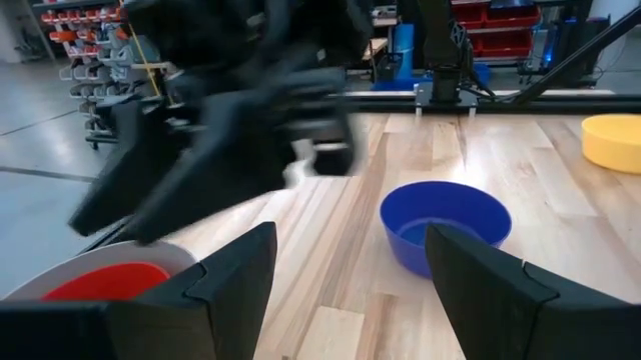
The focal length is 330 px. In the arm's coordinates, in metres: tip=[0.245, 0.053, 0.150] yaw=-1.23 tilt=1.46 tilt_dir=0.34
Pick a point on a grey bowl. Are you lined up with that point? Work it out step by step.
Grey bowl: pixel (171, 257)
Where the gripper would land, going straight down: below the picture
Gap right in the picture ≈ -0.147 m
Gap up in the picture ≈ 0.129 m
Picture right, in the arm's axes = (cos(yaw), sin(yaw)) = (cos(-1.23), sin(-1.23)) = (0.334, -0.942)
Picture up, in the arm's axes = (-sin(yaw), cos(yaw)) = (0.942, 0.334)
Move = gap right * picture right + gap up * picture up = -0.147 * (0.334, -0.942) + 0.129 * (0.942, 0.334) = (0.072, 0.182) m
New position = tip + move = (0.245, 0.053) + (0.072, 0.182) = (0.317, 0.235) m
Length of the move = sqrt(0.072^2 + 0.182^2) = 0.196 m
Lined up (within 0.02 m)? 0.196 >= 0.02, so no
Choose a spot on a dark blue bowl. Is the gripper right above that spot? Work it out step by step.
Dark blue bowl: pixel (441, 200)
Where the gripper would land, going straight down: below the picture
Gap right in the picture ≈ 0.111 m
Gap up in the picture ≈ 0.225 m
Picture right, in the arm's axes = (cos(yaw), sin(yaw)) = (cos(-1.23), sin(-1.23)) = (0.334, -0.942)
Picture up, in the arm's axes = (-sin(yaw), cos(yaw)) = (0.942, 0.334)
Move = gap right * picture right + gap up * picture up = 0.111 * (0.334, -0.942) + 0.225 * (0.942, 0.334) = (0.249, -0.029) m
New position = tip + move = (0.245, 0.053) + (0.249, -0.029) = (0.494, 0.024) m
Length of the move = sqrt(0.249^2 + (-0.029)^2) = 0.251 m
Lined up (within 0.02 m)? 0.251 >= 0.02, so no
